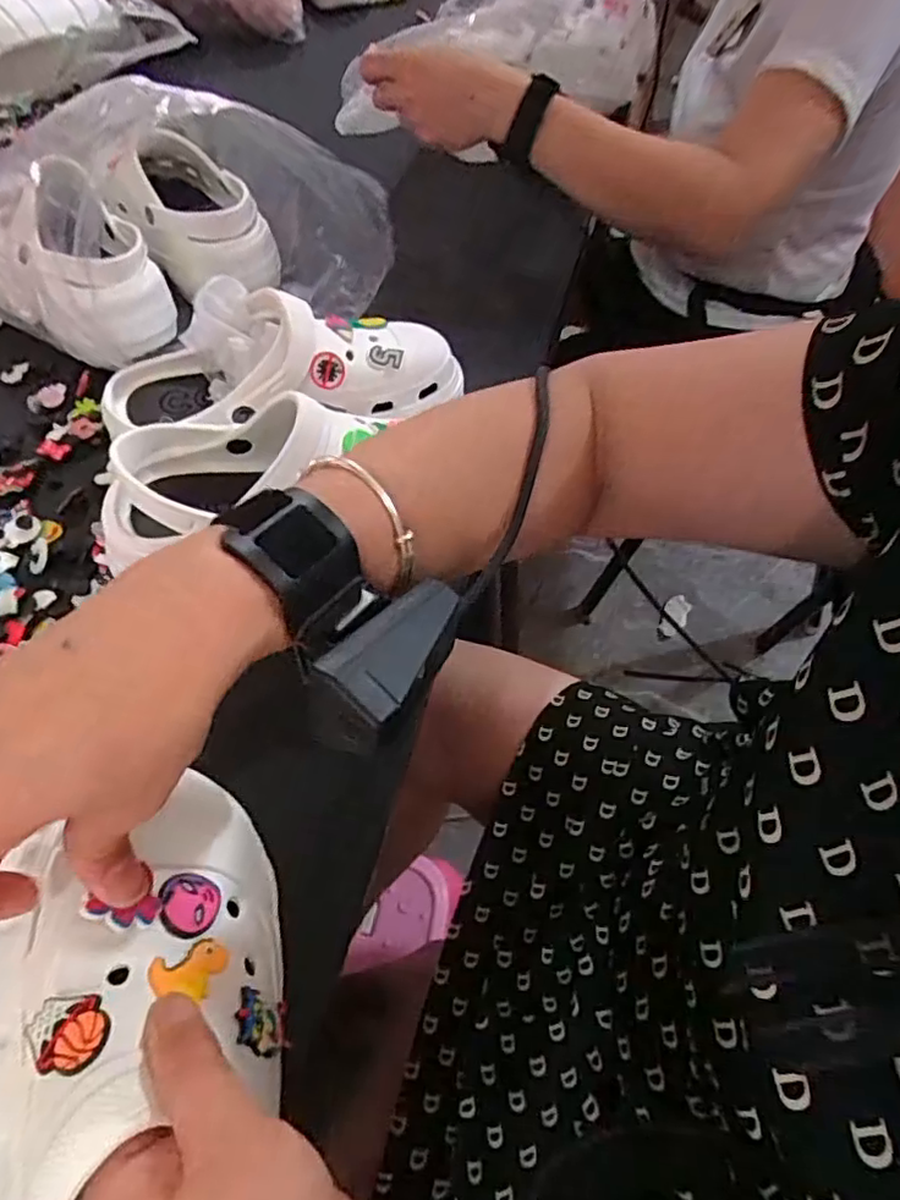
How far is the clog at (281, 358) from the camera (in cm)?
49.4
